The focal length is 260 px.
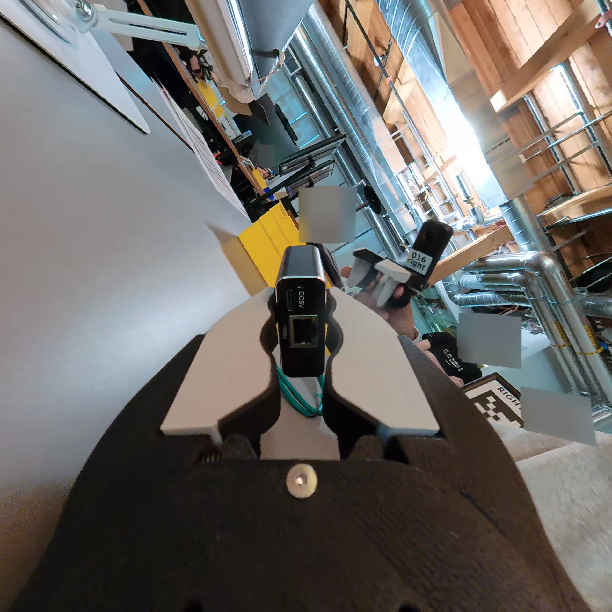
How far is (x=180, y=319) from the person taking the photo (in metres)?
0.173

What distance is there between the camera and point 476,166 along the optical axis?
2433 millimetres

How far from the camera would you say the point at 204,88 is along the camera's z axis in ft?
7.399

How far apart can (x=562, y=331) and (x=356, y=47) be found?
530.3 centimetres

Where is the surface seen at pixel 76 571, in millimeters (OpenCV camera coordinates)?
(-36, 41, 40)

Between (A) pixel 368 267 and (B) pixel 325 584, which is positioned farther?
(A) pixel 368 267

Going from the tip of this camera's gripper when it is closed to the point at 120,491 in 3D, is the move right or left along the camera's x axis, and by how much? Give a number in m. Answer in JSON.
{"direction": "left", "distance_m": 0.036}

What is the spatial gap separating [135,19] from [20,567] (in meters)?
0.445

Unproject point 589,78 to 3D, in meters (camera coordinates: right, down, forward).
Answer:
(2.281, -1.829, 2.068)

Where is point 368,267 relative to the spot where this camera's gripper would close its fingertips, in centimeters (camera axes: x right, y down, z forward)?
(9.2, -4.5, 22.5)

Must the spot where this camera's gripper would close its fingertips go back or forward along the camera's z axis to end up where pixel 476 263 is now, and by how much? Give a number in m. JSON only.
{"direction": "forward", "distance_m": 2.916}

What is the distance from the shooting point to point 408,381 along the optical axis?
7.5cm

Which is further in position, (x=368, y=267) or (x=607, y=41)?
(x=607, y=41)

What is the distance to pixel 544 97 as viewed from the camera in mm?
2407

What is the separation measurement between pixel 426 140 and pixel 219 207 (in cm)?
501.5

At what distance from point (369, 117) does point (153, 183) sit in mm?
5336

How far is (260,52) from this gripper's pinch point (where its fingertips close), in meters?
0.346

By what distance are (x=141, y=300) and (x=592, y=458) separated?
0.491 m

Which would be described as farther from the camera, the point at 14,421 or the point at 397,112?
the point at 397,112

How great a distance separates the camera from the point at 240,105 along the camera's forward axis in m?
2.343

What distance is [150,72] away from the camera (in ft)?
6.541

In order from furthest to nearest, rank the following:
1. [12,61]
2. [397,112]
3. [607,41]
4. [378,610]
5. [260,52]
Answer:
1. [397,112]
2. [607,41]
3. [260,52]
4. [12,61]
5. [378,610]

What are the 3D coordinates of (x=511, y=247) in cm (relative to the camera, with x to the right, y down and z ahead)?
(243.4, -68.8, 303.7)

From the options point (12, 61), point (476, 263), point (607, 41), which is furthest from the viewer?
point (476, 263)

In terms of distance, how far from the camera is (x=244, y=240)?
480 millimetres

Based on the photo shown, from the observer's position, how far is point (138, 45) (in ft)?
5.948

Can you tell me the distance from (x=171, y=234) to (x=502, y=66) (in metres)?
3.939
